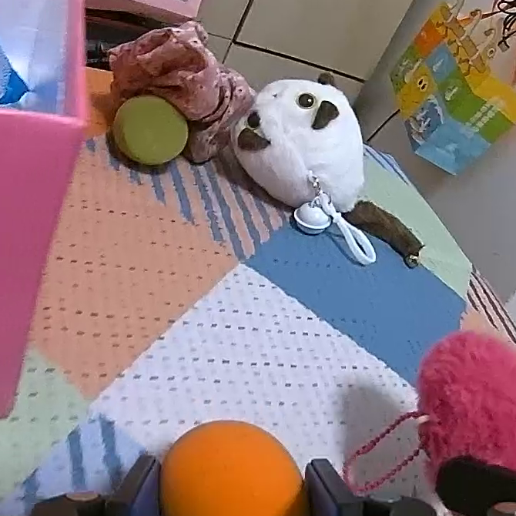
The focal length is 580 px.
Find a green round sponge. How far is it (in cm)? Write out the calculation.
Position in the image: (151, 131)
Edge pixels: (125, 154), (173, 106)
Size in the image = √((173 − 125)² + (154 − 106)²) = 68 px
Physical size ≈ 3.6 cm
Depth = focal length × physical size ÷ size in the image = 580 × 3.6 ÷ 68 = 30.7 cm
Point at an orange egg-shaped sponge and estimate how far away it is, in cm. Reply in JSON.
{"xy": [232, 486], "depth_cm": 13.6}
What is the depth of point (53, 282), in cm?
22.8
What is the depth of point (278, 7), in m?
1.003
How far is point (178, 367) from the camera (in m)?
0.224
